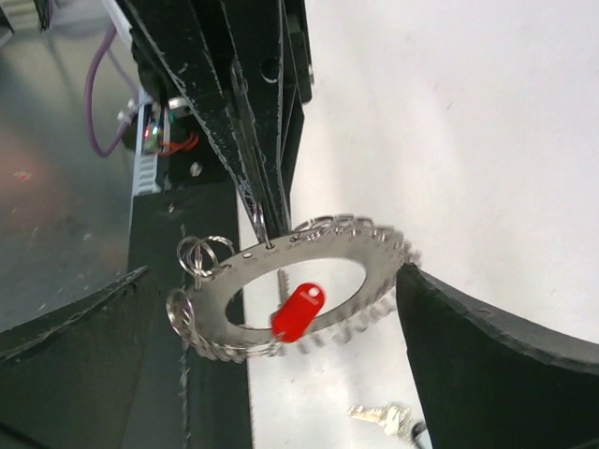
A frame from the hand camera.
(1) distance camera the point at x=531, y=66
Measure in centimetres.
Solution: 53.7 centimetres
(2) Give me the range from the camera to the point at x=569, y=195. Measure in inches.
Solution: 17.8 inches
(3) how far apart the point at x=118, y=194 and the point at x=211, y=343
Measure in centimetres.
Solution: 32.7 centimetres
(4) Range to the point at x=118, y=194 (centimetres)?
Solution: 48.7 centimetres
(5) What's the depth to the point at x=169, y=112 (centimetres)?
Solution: 51.0 centimetres
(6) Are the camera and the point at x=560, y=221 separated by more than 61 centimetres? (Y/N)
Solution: N
